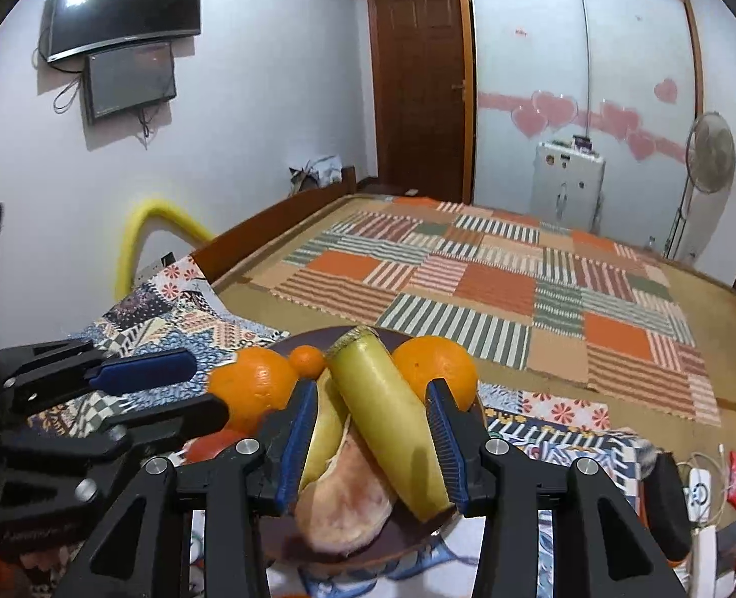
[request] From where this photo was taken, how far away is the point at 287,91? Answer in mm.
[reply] 1583 millimeters
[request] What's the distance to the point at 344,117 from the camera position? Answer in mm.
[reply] 2192 millimeters
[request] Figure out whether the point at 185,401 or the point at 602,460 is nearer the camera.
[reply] The point at 185,401
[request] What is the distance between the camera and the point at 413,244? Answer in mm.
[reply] 879 millimeters
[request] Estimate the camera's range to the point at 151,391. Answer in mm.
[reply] 245 millimeters
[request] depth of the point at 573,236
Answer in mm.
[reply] 927 millimeters
